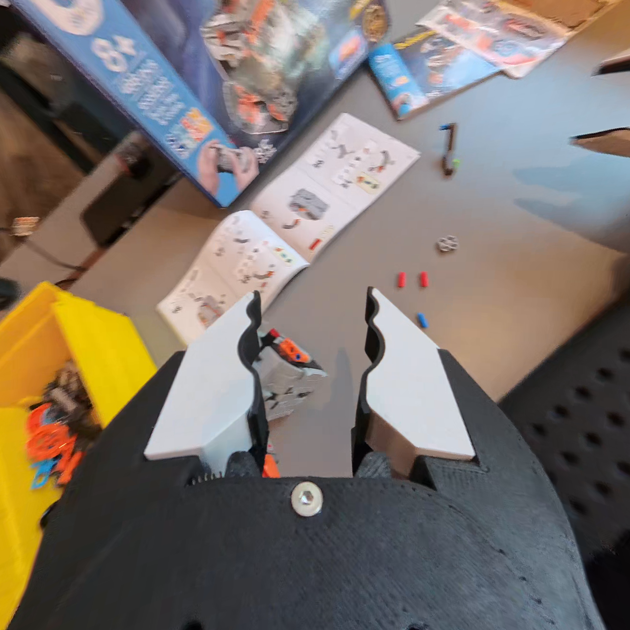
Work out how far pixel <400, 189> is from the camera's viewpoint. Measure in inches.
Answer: 12.1
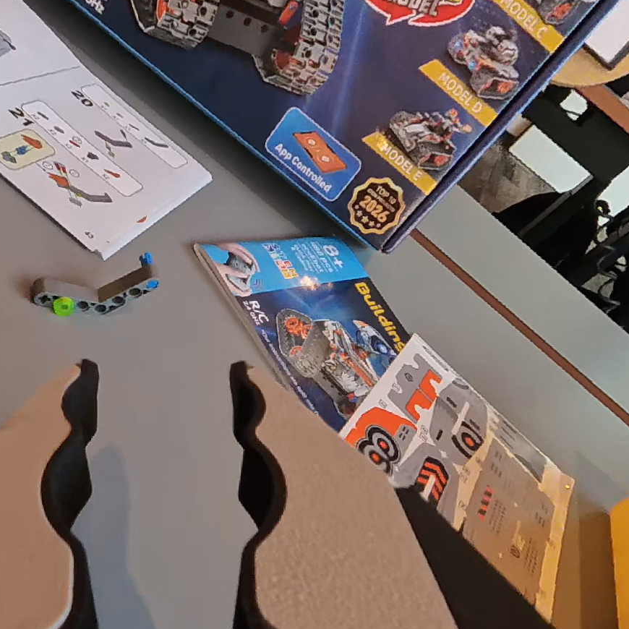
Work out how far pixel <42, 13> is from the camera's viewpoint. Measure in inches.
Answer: 14.6
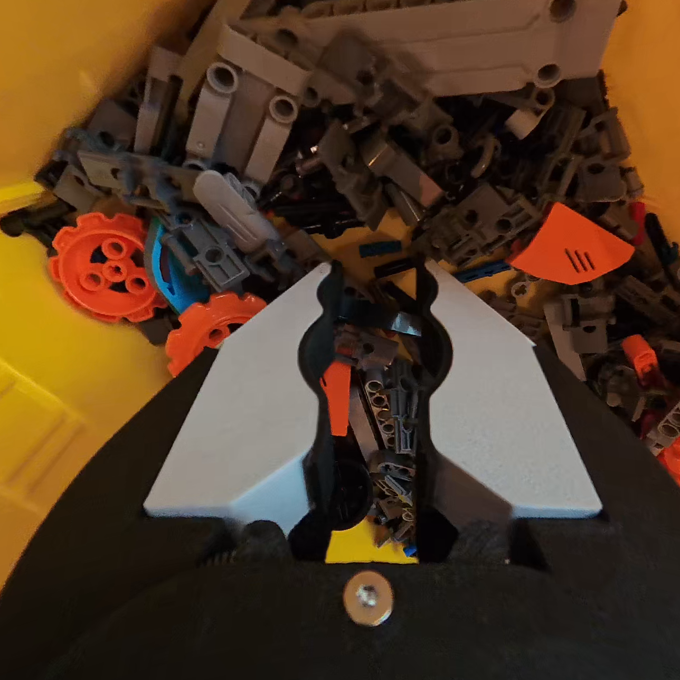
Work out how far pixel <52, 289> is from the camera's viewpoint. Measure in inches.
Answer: 6.2
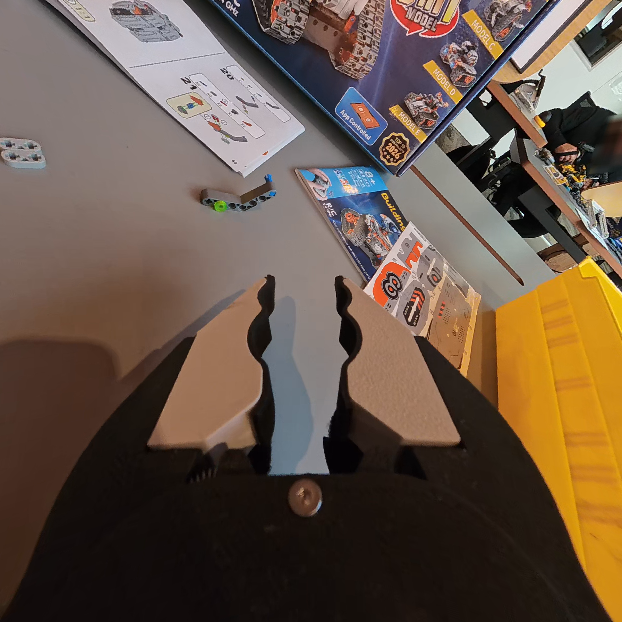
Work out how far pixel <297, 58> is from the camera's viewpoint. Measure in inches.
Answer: 10.4
